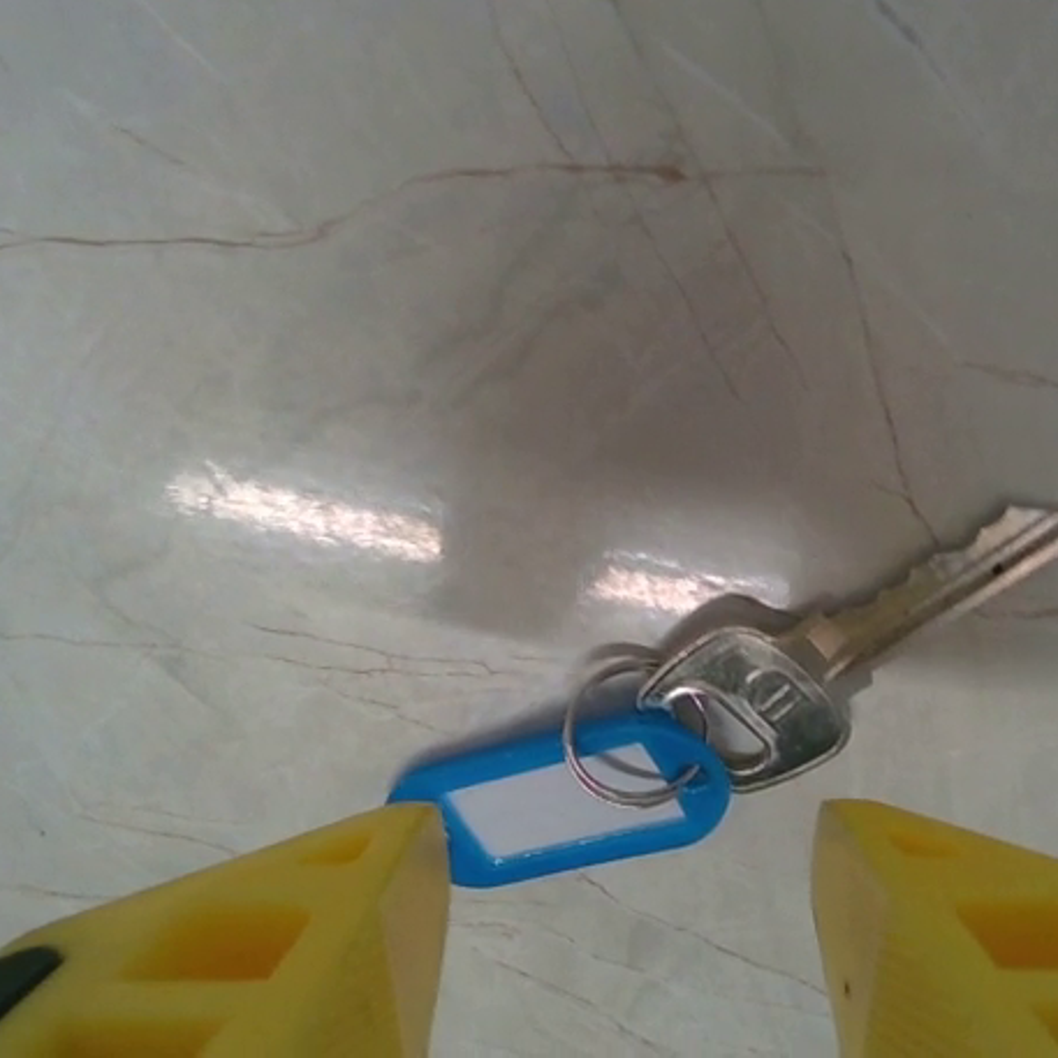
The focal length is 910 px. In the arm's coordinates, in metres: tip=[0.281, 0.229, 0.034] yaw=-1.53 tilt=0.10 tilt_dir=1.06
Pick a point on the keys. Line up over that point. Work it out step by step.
Keys: pixel (774, 693)
Where the gripper would land: (639, 728)
Error right in the picture: about 0.015 m
Error up in the picture: about 0.006 m
Picture right, in the arm's axes = (cos(yaw), sin(yaw)) = (cos(-1.53), sin(-1.53)) = (0.041, -0.999)
Picture up, in the arm's axes = (-sin(yaw), cos(yaw)) = (0.999, 0.041)
Move = error right * picture right + error up * picture up = 0.015 * (0.041, -0.999) + 0.006 * (0.999, 0.041) = (0.007, -0.015) m
Goal = tip + move = (0.281, 0.229) + (0.007, -0.015) = (0.288, 0.214) m
Length of the move = sqrt(0.007^2 + (-0.015)^2) = 0.017 m
Lined up to begin with (within 0.02 m)? 0.017 < 0.02, so yes
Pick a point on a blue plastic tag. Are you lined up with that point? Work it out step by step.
Blue plastic tag: pixel (554, 809)
Where the gripper would land: (639, 728)
Error right in the picture: about -0.012 m
Error up in the picture: about -0.015 m
Picture right, in the arm's axes = (cos(yaw), sin(yaw)) = (cos(-1.53), sin(-1.53)) = (0.041, -0.999)
Picture up, in the arm's axes = (-sin(yaw), cos(yaw)) = (0.999, 0.041)
Move = error right * picture right + error up * picture up = -0.012 * (0.041, -0.999) + (-0.015) * (0.999, 0.041) = (-0.015, 0.011) m
Goal = tip + move = (0.281, 0.229) + (-0.015, 0.011) = (0.266, 0.240) m
Length of the move = sqrt((-0.015)^2 + 0.011^2) = 0.019 m
Lined up (within 0.02 m)? 0.019 < 0.02, so yes
